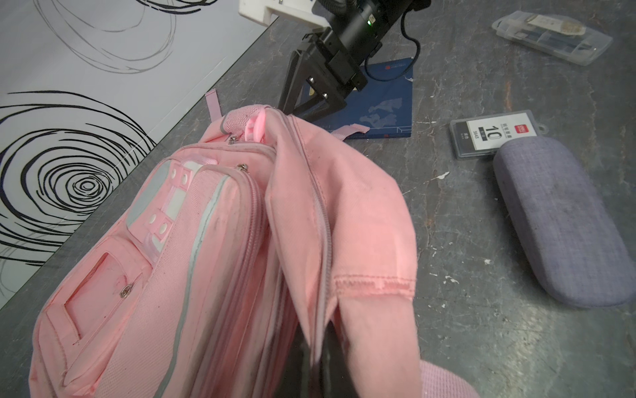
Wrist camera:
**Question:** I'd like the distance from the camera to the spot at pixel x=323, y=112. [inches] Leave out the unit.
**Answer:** 10.2

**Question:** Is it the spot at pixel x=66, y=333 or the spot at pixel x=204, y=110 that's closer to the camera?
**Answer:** spot at pixel x=66, y=333

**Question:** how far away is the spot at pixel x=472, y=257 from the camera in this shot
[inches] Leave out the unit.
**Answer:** 9.2

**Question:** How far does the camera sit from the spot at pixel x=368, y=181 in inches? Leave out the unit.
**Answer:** 4.6

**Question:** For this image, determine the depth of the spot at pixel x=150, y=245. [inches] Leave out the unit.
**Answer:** 10.4

